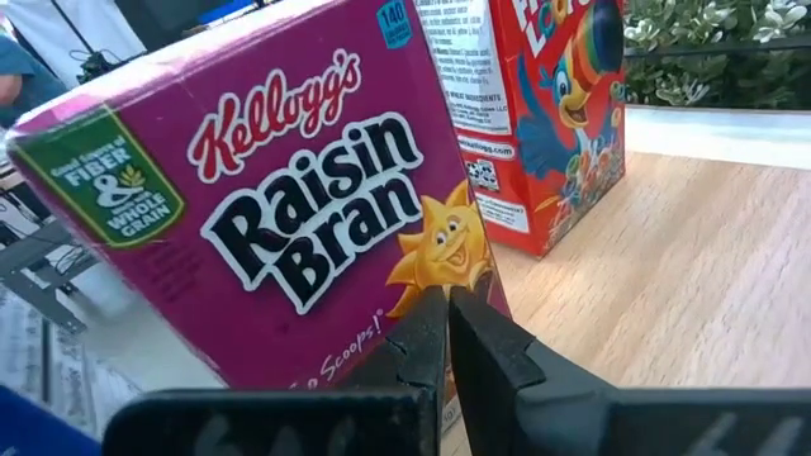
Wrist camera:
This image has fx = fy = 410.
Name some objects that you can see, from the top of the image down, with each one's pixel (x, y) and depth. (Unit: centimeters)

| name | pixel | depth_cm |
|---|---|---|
| green leafy plant | [776, 80] | 20.0 |
| red cereal box | [534, 89] | 13.6 |

